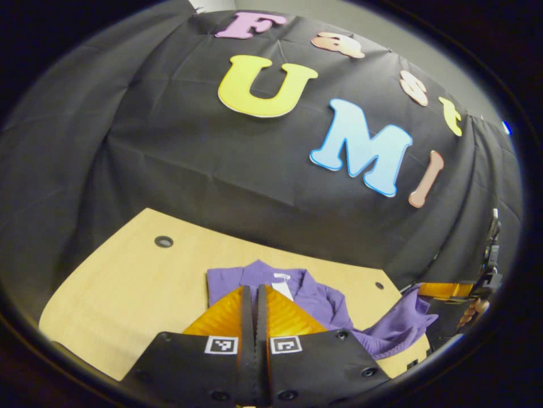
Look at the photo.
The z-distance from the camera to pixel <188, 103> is 569mm.
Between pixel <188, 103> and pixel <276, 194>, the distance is 556mm.
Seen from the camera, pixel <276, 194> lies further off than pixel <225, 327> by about 600mm.
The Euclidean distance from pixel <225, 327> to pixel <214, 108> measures 734mm.
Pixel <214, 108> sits 583mm from the camera.
